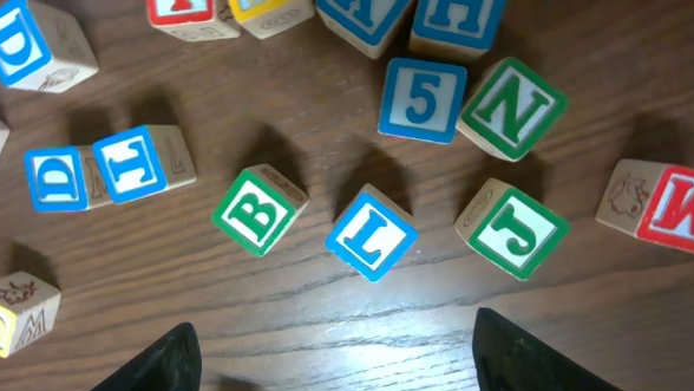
Query: quick check: the wooden block seen at (12, 307) left or right of the tool tip
Result: Left.
Query: Sideways and up-down adjustment to point the claw at the blue block seen at (423, 95)? No need to be exact.
Result: Right 1 inch and up 2 inches.
Query: What is the forward (approach-axis) distance from the jaw tips to the wooden block seen at (12, 307)? No need to be exact.
Result: 4 inches.
Query: How far does the TCP still need to travel forward to reach the level of the blue block seen at (423, 95)? No need to be exact.
Result: 3 inches.
